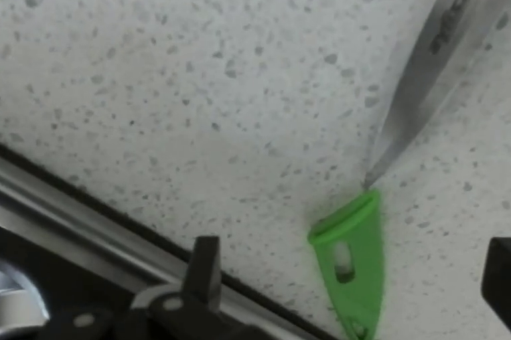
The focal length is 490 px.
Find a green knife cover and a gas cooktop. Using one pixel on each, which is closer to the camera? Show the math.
Green knife cover: pixel (363, 279), depth: about 21.0 cm
Gas cooktop: pixel (26, 194), depth: about 17.1 cm
Depths: 17.1 < 21.0
Closer: gas cooktop
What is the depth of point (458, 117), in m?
0.17
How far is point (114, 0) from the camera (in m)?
0.14
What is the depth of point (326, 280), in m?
0.21
